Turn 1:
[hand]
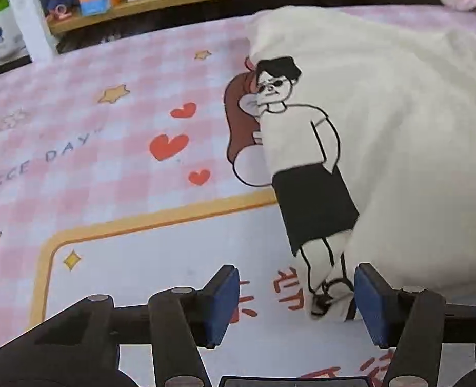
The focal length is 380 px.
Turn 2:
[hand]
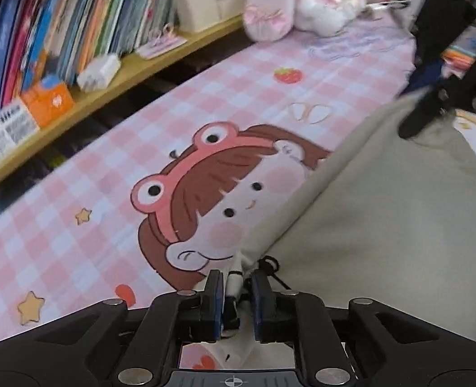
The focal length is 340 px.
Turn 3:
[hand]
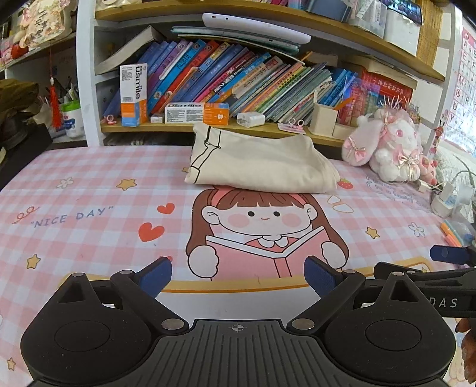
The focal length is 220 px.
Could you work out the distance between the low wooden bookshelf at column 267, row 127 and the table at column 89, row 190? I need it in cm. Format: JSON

{"value_cm": 39.5}

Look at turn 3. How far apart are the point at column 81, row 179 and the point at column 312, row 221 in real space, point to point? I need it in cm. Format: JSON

{"value_cm": 39.8}

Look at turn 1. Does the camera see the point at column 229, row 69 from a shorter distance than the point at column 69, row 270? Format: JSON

{"value": false}

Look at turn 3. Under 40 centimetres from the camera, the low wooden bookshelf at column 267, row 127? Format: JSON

{"value": false}

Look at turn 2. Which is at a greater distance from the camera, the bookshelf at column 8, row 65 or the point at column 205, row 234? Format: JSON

{"value": "bookshelf at column 8, row 65"}

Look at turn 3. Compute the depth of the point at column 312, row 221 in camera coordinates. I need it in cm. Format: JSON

{"value_cm": 30.2}

